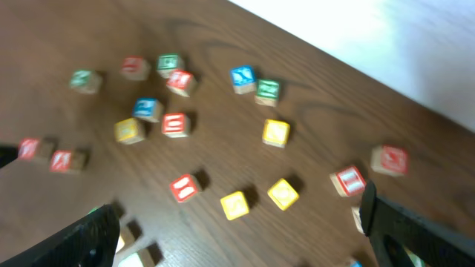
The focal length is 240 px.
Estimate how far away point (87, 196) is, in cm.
38.6
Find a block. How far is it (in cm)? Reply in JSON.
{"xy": [276, 127], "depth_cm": 34.2}
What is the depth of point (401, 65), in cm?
32.3
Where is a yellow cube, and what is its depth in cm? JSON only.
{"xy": [283, 193], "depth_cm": 31.9}
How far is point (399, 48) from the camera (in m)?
0.304
